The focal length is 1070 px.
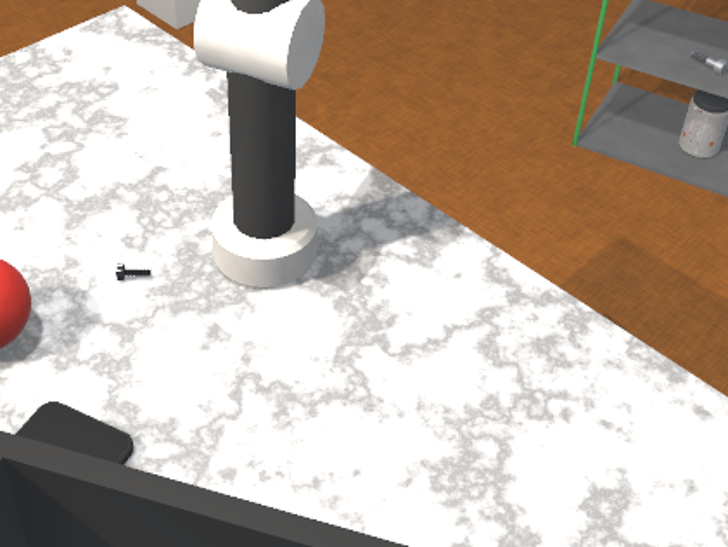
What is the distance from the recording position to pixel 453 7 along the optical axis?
2680mm

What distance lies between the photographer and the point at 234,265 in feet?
2.448

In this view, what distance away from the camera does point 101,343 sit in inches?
28.17

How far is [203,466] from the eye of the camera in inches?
25.67

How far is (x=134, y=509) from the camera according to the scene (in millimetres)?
446

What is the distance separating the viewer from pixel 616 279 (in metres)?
2.013

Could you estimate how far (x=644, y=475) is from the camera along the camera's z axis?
66.4 cm

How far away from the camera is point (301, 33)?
0.630 meters

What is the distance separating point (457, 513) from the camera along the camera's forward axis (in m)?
0.639
